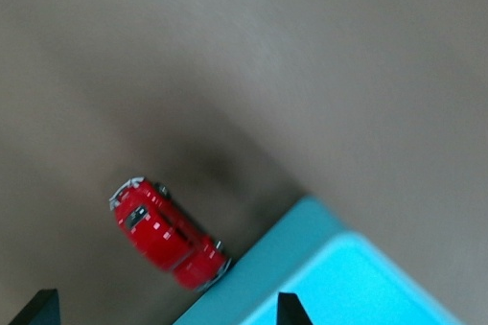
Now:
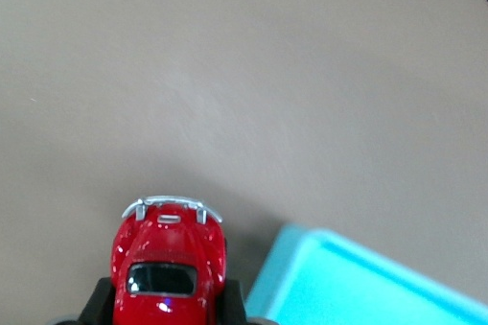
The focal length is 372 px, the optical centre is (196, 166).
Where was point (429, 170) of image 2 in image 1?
[456, 182]
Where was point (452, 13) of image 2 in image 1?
out of view
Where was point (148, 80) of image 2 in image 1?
[215, 12]
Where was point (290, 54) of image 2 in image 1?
[373, 28]
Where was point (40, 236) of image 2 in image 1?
[68, 144]
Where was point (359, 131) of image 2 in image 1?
[408, 128]
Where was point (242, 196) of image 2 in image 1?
[274, 158]
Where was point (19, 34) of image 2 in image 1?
out of view
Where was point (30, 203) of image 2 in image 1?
[63, 109]
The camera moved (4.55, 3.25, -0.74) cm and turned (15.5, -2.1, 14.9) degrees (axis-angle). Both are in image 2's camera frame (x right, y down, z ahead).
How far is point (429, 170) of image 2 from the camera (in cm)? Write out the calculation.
Match in image 1: (456, 182)
Lens distortion: small
Corrected for the turn = (456, 182) rotated by (-15.5, 2.1, -14.9) degrees = (492, 212)
Disparity in x = 492 − 429 = 63 px
Pixels from centre = 492 − 196 = 296 px
Depth = (focal length × move right − pixels from centre × move ahead) ÷ disparity = (372 × 4.55 − 296 × (-0.74)) ÷ 63 = (1692.6 − (-219.04)) ÷ 63 = 1911.64 ÷ 63 = 30.3 cm
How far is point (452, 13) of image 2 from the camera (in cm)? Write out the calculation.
Match in image 1: out of view, so can't triangulate
Depth by eye ≈ 29.6 cm
